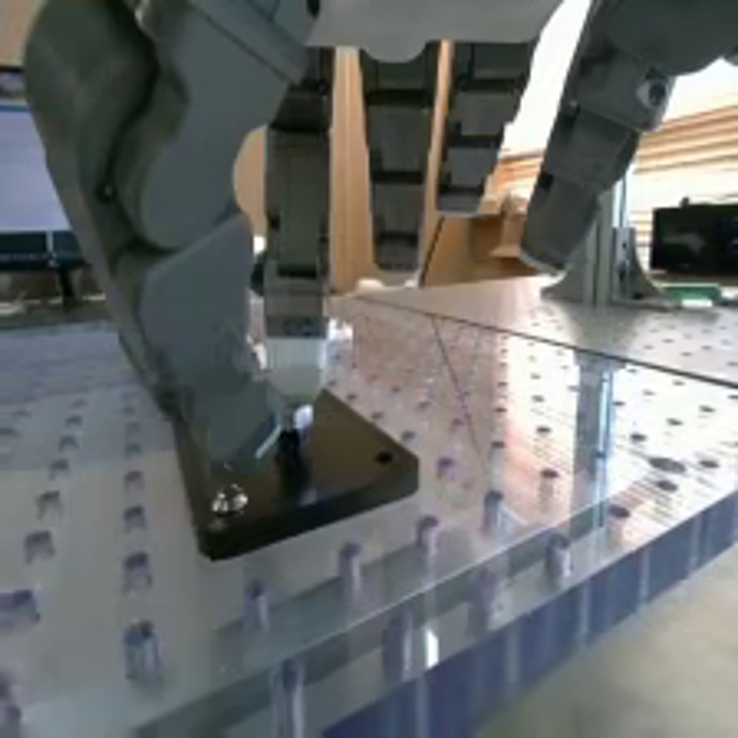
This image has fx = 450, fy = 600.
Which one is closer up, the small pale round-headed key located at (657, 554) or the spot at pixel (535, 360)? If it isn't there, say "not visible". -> not visible
